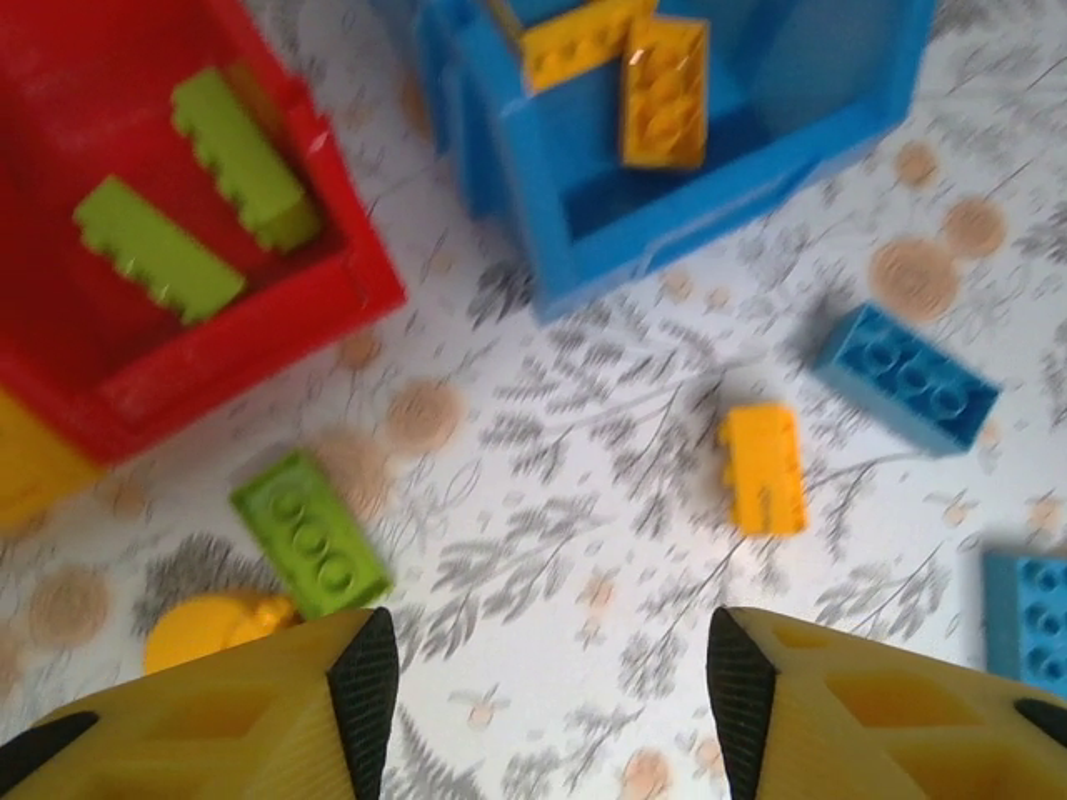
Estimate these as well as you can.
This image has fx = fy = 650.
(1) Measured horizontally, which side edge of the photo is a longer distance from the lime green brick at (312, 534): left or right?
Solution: right
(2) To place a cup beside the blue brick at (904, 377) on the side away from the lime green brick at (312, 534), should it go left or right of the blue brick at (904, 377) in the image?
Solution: right
